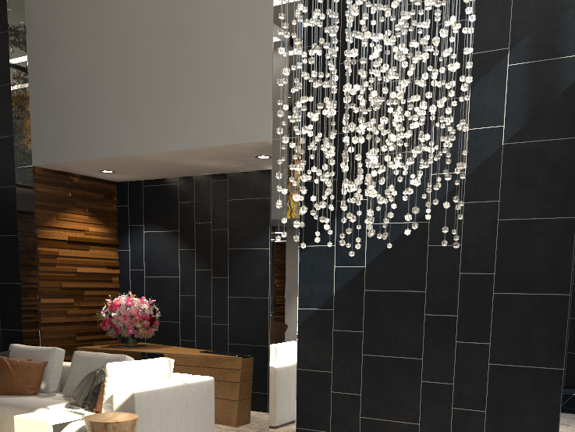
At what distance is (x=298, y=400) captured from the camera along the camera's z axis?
607 centimetres

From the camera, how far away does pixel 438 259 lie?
555cm

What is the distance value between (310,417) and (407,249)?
175cm

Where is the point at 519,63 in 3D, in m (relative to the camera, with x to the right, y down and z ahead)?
(1.72, -1.08, 5.42)

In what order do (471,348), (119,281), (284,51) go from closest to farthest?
1. (284,51)
2. (471,348)
3. (119,281)

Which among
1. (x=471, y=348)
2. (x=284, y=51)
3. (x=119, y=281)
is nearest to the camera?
(x=284, y=51)

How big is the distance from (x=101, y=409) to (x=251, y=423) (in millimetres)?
2143

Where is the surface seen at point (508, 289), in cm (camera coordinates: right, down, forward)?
(171, 55, 523)

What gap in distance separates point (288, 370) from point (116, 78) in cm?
352

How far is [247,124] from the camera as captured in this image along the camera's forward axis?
6626mm

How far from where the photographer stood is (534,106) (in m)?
5.31

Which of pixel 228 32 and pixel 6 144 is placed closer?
pixel 228 32

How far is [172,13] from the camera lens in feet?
23.6

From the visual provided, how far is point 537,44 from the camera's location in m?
5.37

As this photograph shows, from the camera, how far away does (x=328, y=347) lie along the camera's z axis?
19.6ft

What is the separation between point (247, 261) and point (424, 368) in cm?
311

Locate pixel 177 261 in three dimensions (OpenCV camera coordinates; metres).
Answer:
(-1.38, 0.56, 8.59)

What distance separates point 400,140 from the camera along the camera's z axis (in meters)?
4.52

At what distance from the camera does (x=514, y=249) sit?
5248mm

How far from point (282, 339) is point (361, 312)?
0.84m

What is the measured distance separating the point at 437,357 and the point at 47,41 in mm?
5490

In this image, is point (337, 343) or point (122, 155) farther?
point (122, 155)

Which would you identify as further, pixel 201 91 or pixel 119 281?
pixel 119 281
